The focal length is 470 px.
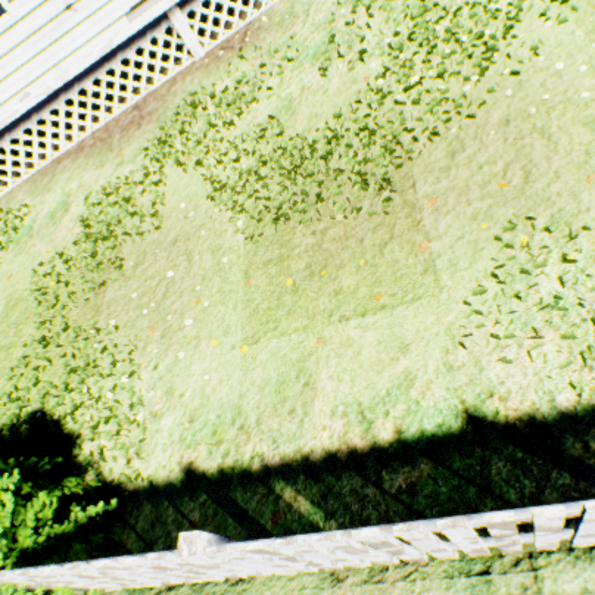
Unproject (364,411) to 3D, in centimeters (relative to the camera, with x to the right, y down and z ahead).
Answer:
(55, 94, 379)

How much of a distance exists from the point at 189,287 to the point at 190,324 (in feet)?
1.76

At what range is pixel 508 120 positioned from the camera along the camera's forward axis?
192 inches

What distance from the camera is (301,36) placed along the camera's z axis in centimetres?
758

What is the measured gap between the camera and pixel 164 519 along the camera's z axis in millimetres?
3998

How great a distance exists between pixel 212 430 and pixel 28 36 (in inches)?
277

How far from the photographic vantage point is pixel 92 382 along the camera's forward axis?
17.1 ft

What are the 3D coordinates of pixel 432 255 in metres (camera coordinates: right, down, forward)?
(1.24, -0.37, 4.35)

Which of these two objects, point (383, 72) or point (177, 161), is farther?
point (177, 161)

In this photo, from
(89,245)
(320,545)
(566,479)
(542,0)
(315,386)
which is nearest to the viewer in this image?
(320,545)

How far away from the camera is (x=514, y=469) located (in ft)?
10.2

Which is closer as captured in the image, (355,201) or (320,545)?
(320,545)

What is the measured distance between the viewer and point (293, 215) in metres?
5.42

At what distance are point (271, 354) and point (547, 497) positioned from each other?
2.53 meters

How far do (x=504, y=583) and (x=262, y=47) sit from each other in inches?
313

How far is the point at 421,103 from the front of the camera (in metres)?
5.54

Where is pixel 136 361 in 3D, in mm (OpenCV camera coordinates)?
(-1784, 724, 5197)

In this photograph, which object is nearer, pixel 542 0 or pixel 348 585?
pixel 348 585

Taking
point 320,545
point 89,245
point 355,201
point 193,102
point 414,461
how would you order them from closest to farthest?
point 320,545 → point 414,461 → point 355,201 → point 89,245 → point 193,102

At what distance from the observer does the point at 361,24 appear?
703 centimetres

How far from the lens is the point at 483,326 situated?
12.3ft

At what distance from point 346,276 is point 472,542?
8.95 feet

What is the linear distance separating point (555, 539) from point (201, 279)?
4.23 m
